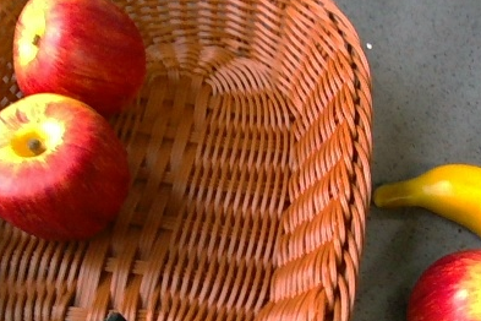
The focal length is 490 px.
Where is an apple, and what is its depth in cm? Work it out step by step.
Pixel: (50, 159)
Opposite edges: (17, 226), (88, 107)
Span in pixels = sqrt((88 - 17)^2 + (226 - 107)^2) = 139 px
Actual span ≈ 6.8 cm
Depth = focal length * actual span / span in pixels = 490 * 6.8 / 139 = 24.0 cm
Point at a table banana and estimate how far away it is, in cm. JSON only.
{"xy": [477, 197], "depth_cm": 30.2}
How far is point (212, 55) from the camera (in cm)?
35.0
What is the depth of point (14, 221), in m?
0.237
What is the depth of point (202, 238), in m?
0.282
